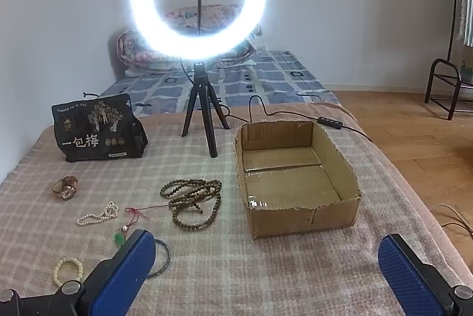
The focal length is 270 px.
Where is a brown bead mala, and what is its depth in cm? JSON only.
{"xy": [202, 189], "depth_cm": 47.9}
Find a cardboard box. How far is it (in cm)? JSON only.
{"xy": [297, 184], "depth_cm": 48.2}
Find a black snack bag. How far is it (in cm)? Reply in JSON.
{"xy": [100, 128], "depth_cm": 54.1}
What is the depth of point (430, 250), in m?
0.34
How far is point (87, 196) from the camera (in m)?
0.45
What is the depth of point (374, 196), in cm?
45.4
